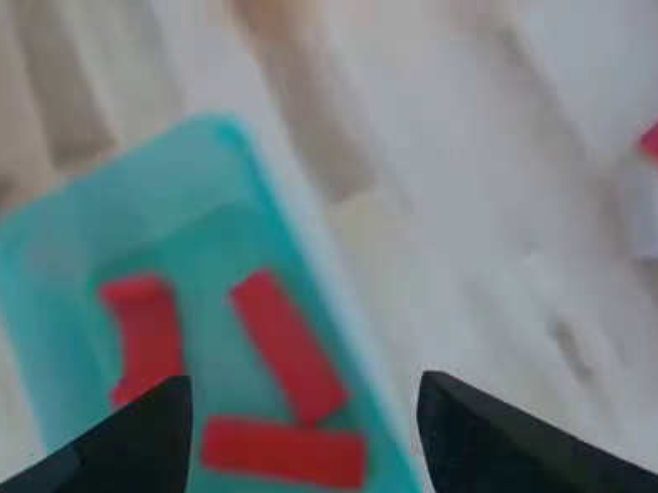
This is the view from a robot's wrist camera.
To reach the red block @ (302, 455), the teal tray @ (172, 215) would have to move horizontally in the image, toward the right.
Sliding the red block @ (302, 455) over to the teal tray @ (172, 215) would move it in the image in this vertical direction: up.
